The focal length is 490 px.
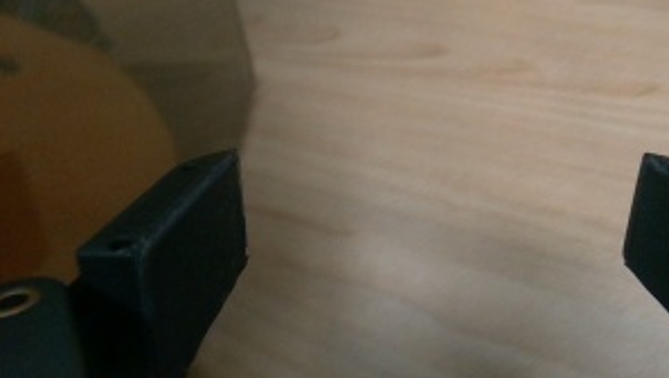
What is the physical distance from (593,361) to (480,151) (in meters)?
0.075

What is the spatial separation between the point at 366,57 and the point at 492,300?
0.386ft

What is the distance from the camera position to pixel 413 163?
0.564 feet

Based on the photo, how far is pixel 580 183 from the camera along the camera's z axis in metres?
0.155

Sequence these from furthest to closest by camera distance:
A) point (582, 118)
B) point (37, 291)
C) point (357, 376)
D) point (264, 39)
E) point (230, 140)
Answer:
point (264, 39)
point (230, 140)
point (582, 118)
point (357, 376)
point (37, 291)

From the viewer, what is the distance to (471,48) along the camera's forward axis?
202mm

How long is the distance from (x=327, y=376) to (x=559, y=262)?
0.245 feet

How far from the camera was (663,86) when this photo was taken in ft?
0.565

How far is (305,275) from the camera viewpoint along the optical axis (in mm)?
154

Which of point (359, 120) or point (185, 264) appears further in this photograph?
point (359, 120)

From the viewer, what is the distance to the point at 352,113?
0.191 metres

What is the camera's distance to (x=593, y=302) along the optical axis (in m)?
0.133

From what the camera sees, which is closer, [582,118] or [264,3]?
[582,118]

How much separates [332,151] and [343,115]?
0.018m

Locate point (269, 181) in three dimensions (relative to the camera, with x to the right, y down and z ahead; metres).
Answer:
(-0.023, -0.003, 0.178)

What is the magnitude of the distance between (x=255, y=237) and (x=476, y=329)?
2.97 inches

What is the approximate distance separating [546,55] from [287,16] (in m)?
0.121

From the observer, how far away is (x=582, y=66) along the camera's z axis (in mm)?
185

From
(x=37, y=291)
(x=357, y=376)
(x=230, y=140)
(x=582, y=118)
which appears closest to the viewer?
(x=37, y=291)

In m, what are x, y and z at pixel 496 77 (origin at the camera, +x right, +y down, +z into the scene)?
(0.065, -0.045, 0.189)

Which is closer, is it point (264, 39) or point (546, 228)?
point (546, 228)

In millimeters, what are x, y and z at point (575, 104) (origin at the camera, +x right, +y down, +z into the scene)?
(91, -32, 174)

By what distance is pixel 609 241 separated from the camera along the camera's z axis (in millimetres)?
142
